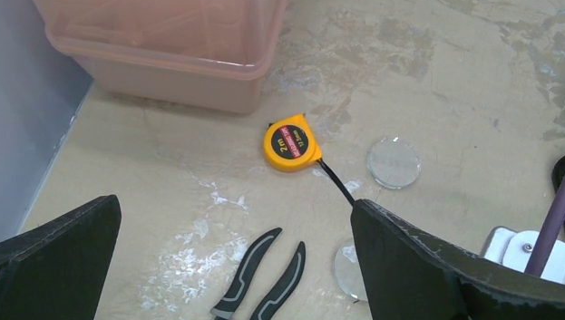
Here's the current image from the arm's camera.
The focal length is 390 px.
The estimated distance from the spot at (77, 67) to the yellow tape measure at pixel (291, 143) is 0.288 metres.
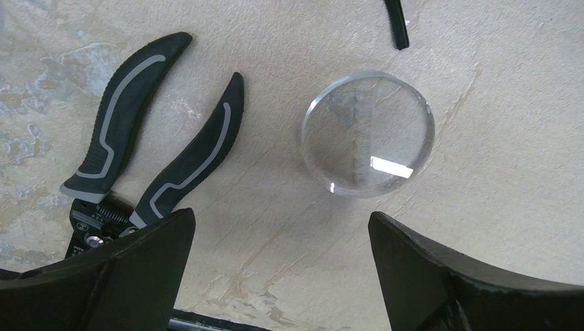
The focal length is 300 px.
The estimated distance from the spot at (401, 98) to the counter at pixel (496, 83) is 0.045 metres.
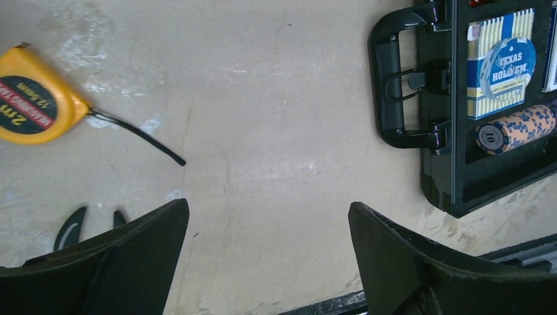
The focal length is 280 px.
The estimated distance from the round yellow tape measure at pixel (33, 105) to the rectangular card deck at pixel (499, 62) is 0.385 metres.
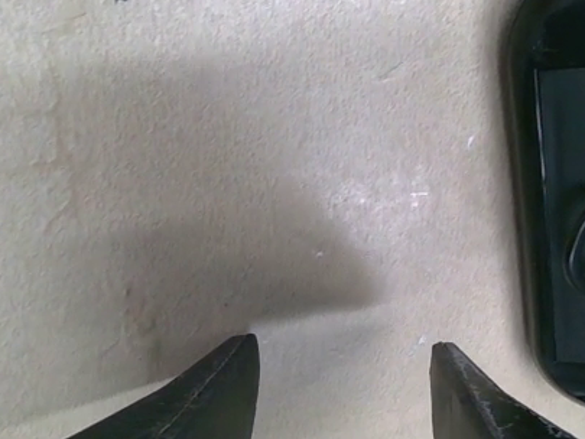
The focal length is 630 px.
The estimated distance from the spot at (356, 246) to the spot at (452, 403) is 0.056 metres.
